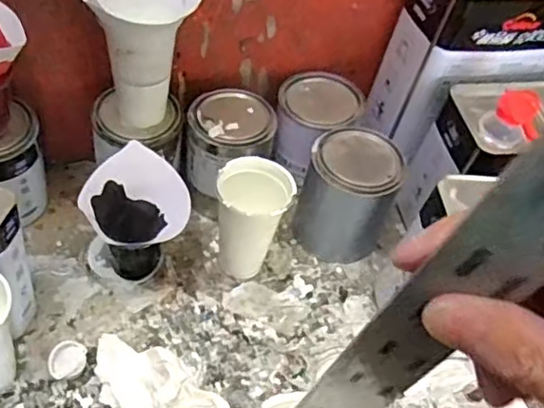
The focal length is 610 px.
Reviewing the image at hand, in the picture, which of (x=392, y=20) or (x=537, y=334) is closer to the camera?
(x=537, y=334)

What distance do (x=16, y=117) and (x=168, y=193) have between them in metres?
0.20

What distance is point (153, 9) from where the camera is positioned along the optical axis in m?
0.62

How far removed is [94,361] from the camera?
629 millimetres

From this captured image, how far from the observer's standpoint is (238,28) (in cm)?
74.2

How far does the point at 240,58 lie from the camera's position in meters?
0.77

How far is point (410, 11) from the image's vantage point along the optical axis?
0.76 m

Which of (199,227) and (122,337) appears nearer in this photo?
(122,337)

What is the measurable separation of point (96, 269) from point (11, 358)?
5.80 inches

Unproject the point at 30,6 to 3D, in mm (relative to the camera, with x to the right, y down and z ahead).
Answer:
(-261, -215, 639)

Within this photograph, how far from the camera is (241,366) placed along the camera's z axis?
2.158ft

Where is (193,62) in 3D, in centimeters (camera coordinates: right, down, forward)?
(-9.8, -17.6, 75.6)

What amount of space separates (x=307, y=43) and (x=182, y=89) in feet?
0.55

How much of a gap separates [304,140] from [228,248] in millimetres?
190

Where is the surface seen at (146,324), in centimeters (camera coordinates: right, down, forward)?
(-14.1, 13.5, 67.3)

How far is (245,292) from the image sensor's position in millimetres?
717

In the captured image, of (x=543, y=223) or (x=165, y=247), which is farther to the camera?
(x=165, y=247)

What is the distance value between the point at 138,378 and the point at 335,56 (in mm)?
474

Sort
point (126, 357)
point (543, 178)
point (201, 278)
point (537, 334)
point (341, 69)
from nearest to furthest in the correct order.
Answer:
point (543, 178)
point (537, 334)
point (126, 357)
point (201, 278)
point (341, 69)

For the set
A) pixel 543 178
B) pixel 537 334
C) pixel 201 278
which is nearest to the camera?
pixel 543 178

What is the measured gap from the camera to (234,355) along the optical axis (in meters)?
0.67

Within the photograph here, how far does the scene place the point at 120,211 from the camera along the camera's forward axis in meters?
0.68

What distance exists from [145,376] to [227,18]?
418mm
